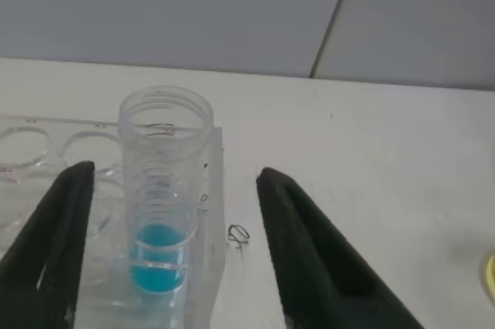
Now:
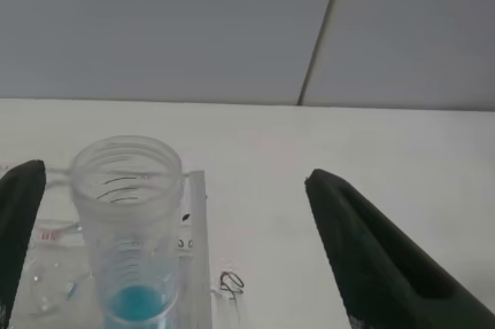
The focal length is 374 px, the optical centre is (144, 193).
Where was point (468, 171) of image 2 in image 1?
[464, 147]
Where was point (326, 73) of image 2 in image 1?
[339, 48]
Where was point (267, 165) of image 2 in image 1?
[276, 133]
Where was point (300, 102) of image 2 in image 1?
[312, 75]
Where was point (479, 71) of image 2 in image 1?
[486, 52]
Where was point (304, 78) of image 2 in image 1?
[317, 52]
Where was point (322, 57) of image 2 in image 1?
[335, 32]
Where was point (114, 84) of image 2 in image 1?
[134, 50]
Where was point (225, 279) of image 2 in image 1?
[233, 230]
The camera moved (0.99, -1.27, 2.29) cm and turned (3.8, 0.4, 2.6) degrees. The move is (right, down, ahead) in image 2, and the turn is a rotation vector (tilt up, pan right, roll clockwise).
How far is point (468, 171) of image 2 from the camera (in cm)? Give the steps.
Match in image 1: (464, 147)
Lens distortion: too large to triangulate
Depth by eye ≈ 27.7 cm
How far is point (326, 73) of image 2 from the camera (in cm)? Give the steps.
Match in image 1: (339, 48)
Lens distortion: small
With the camera's turn undone = (339, 48) rotated by (-3.8, -0.4, -2.6) degrees = (325, 68)
Disparity in y = 68 - 73 = -5 px, too small to triangulate
Depth by eye ≈ 31.9 cm
